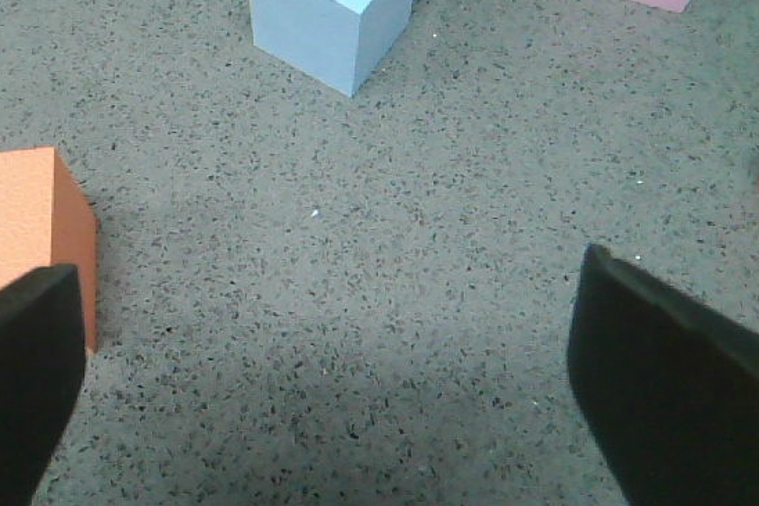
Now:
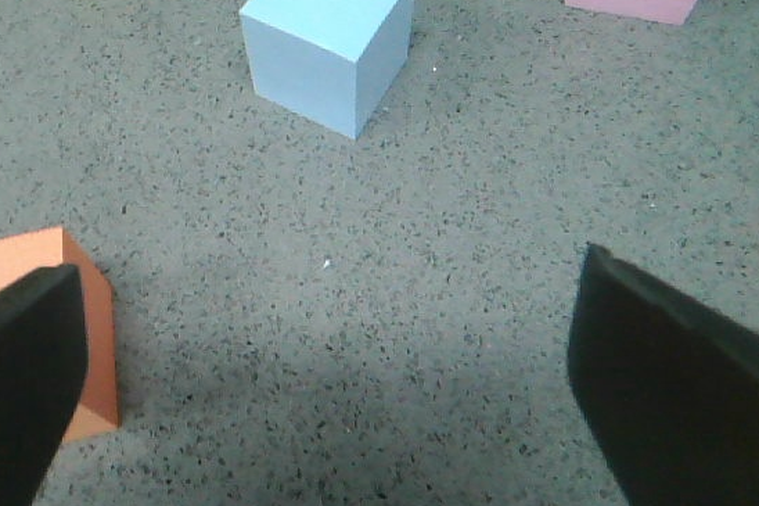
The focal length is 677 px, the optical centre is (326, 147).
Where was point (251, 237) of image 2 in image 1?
[240, 182]
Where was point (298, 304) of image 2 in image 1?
[283, 249]
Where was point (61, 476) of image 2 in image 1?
hidden
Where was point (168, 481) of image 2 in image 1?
[141, 408]
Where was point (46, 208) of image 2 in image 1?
[35, 138]
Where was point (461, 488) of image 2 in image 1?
[433, 437]
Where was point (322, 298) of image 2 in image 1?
[307, 246]
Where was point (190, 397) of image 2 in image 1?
[169, 329]
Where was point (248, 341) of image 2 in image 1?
[231, 281]
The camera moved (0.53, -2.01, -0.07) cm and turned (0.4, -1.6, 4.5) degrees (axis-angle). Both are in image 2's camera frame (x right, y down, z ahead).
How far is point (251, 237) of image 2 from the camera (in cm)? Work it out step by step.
Match in image 1: (240, 182)
Lens distortion: small
Corrected for the turn = (240, 182) rotated by (-0.4, 1.6, -4.5) degrees = (262, 193)
Parallax in y = 193 - 237 = -44 px
Pixels from centre = 193 - 147 = 46 px
Depth = (focal length * move down - pixels from centre * move ahead) / parallax = (677 * (-2.01) - 46 * (-0.07)) / (-44) = (-1360.77 - (-3.22)) / (-44) = -1357.55 / (-44) = 30.9 cm
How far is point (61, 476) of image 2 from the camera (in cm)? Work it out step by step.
Match in image 1: hidden, so can't triangulate
Estimated depth ≈ 26.0 cm
